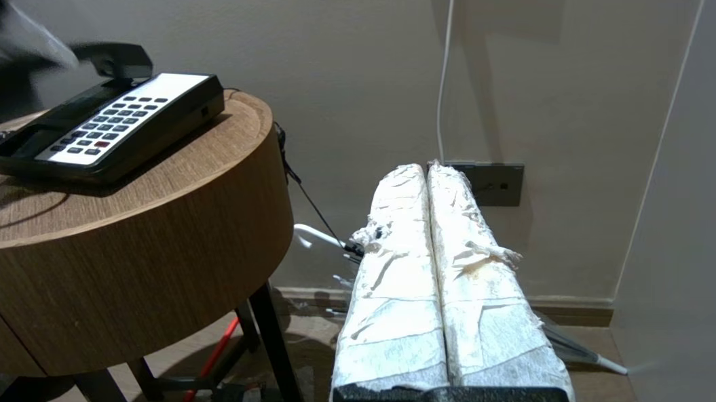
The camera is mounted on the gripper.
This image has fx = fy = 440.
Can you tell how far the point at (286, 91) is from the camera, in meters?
0.770 meters

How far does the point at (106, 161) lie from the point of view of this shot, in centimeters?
42.7 centimeters

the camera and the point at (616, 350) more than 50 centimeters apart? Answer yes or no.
Yes

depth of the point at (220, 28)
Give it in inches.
28.6 inches

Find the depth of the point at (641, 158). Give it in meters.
0.723 meters

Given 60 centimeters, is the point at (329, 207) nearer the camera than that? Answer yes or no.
No

